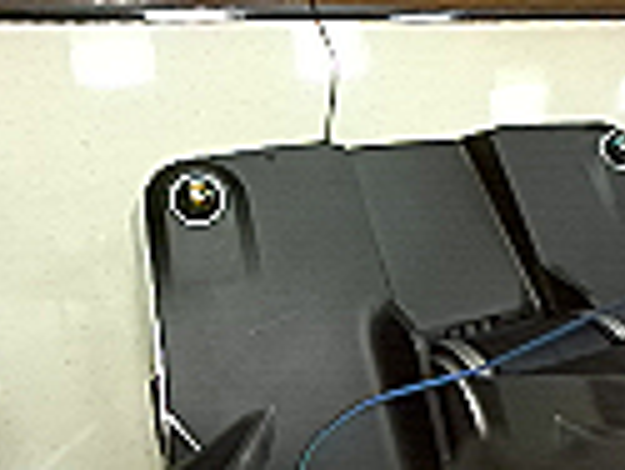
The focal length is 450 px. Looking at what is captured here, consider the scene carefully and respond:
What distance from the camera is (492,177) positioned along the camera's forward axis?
558 millimetres

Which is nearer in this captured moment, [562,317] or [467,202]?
[562,317]

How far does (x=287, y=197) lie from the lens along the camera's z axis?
0.476 meters

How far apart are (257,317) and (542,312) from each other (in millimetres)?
329

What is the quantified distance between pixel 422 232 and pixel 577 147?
255mm

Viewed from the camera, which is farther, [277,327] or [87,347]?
[87,347]

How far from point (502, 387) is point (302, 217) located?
0.245 m

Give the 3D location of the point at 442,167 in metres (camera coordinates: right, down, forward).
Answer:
(0.165, -0.086, 0.567)

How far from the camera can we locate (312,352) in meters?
0.427

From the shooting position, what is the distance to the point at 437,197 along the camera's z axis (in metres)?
0.548

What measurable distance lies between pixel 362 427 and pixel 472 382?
0.364 ft

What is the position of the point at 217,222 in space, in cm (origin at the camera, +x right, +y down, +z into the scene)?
(-9.3, -1.2, 45.2)

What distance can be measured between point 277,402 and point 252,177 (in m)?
0.223

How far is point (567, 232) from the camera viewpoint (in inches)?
20.94

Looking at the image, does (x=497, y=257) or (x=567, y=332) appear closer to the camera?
(x=567, y=332)

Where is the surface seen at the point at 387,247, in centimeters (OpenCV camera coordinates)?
(8.5, 1.4, 50.9)

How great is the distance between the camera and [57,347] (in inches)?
22.74

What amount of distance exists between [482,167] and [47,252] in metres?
0.568

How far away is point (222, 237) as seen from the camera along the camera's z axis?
45.0 cm

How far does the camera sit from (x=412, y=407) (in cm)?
40.3

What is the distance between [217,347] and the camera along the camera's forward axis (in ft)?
1.383
